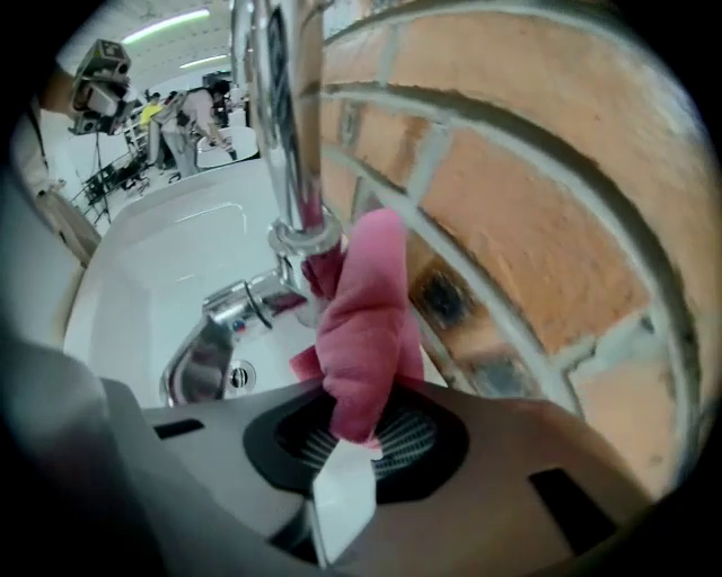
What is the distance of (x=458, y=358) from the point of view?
101mm

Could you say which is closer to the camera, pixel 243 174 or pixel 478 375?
pixel 478 375

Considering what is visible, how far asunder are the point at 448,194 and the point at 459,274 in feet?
0.138

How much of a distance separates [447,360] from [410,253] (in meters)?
0.083

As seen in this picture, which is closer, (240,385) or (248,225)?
(240,385)

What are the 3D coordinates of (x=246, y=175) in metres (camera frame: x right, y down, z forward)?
(-0.283, -0.276, 0.332)

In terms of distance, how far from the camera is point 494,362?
77mm

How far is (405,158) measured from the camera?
0.085 metres

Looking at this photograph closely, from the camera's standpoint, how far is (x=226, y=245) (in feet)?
0.796

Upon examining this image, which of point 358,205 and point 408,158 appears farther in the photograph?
point 358,205

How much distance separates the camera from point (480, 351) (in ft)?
0.277

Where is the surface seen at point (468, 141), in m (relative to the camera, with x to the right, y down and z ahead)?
(0.047, -0.063, 0.053)

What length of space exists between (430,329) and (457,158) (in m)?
0.108

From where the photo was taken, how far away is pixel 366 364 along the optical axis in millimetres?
84

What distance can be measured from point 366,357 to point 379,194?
0.112m

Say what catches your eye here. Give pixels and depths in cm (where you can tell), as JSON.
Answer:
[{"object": "cloth", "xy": [367, 328], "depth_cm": 9.2}, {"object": "lever handle", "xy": [220, 328]}, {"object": "upright spout", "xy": [283, 136]}]

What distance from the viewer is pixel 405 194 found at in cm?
9.7

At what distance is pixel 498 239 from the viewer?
0.060 metres
